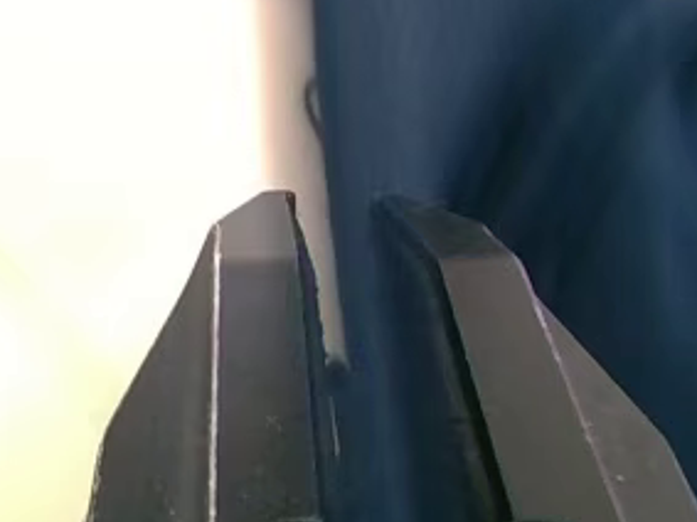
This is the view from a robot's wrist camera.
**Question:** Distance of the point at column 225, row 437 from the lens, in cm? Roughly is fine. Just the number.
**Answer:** 6

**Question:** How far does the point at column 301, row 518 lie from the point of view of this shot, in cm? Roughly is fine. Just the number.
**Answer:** 6

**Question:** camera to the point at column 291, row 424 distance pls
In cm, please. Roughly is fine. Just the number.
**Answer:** 7

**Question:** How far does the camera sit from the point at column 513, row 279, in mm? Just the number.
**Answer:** 80

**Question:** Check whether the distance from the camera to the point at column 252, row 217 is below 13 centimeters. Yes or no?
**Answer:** yes

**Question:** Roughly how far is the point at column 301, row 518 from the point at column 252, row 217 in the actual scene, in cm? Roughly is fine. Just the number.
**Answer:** 4

